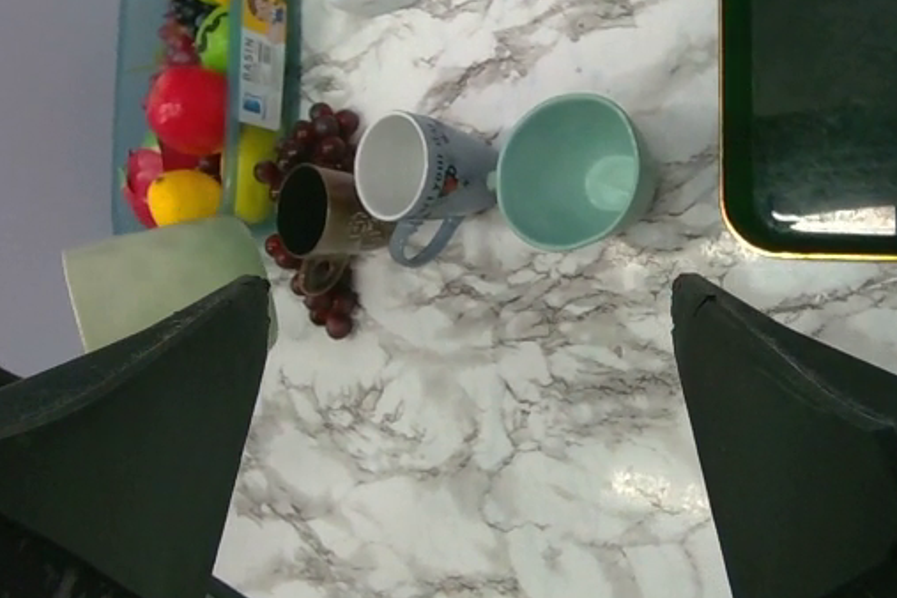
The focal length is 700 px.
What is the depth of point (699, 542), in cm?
37.6
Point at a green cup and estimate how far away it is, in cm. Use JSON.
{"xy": [575, 170], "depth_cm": 43.2}
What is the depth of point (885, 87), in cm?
33.1
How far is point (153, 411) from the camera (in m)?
0.098
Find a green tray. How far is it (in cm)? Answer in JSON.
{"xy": [890, 85], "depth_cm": 32.9}
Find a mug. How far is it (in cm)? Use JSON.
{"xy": [430, 188], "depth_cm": 41.9}
